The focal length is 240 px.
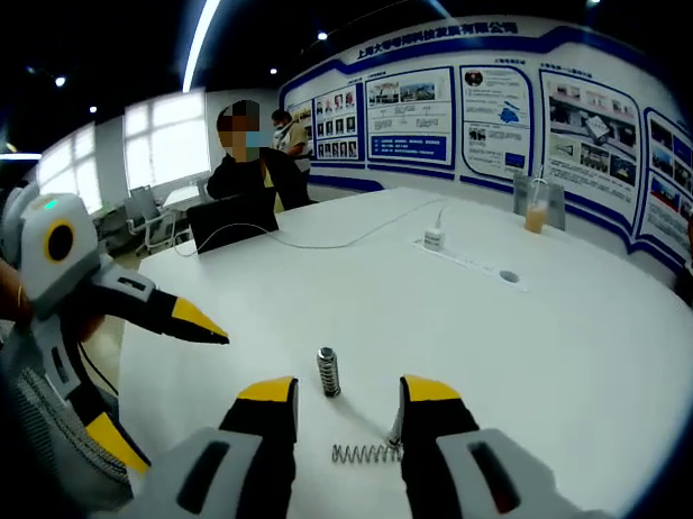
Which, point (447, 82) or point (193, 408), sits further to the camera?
point (447, 82)

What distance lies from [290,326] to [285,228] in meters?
0.395

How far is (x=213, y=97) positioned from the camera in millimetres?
3179

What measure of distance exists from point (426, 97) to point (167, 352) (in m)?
2.609

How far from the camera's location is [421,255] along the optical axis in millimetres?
444

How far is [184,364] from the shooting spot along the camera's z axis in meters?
0.210

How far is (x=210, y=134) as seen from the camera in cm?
345.9

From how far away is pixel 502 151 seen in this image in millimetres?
1537

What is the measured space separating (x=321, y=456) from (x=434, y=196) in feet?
3.398

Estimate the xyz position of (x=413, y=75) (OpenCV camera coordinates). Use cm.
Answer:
(68.7, -192.2, 183.4)

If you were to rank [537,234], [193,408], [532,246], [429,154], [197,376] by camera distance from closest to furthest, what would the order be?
1. [193,408]
2. [197,376]
3. [532,246]
4. [537,234]
5. [429,154]

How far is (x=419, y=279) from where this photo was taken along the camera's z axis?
1.207 ft

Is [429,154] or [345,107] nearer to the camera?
[429,154]

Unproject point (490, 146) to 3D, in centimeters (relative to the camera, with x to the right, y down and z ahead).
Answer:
(124.7, -100.1, 161.3)

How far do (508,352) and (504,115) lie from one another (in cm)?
209.5

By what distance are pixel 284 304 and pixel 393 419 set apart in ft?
0.699

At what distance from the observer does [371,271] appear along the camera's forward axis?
397mm

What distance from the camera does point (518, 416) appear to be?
137 mm

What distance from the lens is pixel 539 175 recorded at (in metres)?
1.345

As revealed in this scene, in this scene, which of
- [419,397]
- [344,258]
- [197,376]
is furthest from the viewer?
[344,258]

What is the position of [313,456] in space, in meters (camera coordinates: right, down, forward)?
(-0.026, 0.153, 0.135)

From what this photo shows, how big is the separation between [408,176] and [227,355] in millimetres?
2597
